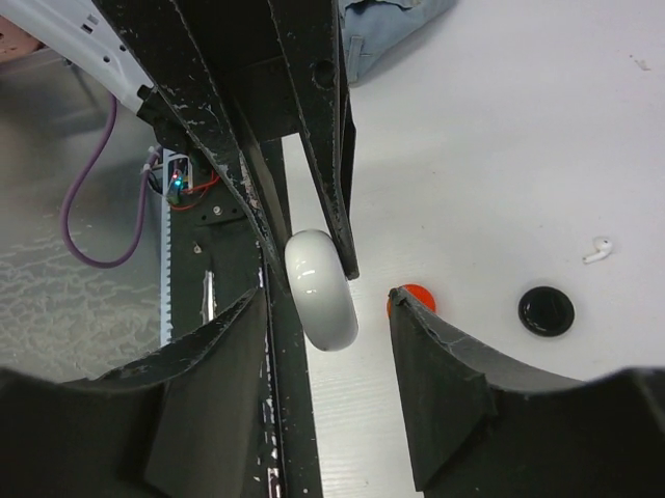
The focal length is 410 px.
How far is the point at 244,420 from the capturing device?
10.8cm

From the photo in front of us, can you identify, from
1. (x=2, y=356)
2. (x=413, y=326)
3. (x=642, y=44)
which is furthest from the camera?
(x=2, y=356)

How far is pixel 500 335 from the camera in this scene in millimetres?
398

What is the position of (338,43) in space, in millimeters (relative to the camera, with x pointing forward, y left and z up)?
(128, -2, 66)

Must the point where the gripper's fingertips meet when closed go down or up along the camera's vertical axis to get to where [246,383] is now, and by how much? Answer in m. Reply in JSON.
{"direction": "down", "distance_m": 0.019}

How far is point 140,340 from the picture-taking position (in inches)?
18.41

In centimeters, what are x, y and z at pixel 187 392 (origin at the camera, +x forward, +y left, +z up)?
(6.6, 2.4, -2.3)

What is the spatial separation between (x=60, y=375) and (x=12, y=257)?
7.47 inches

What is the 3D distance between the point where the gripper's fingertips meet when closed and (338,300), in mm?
10

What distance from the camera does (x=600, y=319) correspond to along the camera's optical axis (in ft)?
1.263

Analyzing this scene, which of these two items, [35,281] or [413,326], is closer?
[413,326]

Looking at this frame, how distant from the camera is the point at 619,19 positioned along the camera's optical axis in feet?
1.578

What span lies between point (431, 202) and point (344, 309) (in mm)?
339

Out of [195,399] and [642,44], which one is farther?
[642,44]

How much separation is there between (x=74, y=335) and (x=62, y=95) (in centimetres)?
38.6

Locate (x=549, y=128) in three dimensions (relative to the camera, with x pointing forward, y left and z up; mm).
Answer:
(455, -245, 139)

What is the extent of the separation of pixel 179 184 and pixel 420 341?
1.591ft

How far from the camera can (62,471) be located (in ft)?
0.133

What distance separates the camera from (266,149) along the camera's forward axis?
20.53 inches

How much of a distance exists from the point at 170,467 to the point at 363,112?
0.496 meters

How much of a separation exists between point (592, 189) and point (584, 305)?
12.7cm

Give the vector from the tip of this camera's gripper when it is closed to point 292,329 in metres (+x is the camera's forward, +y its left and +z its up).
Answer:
(0.294, 0.042, -0.070)

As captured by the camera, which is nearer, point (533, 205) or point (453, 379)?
point (453, 379)

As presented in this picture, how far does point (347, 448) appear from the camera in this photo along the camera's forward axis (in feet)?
1.291

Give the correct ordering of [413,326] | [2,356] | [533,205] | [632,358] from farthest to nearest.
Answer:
[2,356], [533,205], [632,358], [413,326]

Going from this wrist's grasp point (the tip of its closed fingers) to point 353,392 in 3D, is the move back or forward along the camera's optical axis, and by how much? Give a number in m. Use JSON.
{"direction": "forward", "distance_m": 0.259}

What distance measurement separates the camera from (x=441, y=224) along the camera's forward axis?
0.445 m
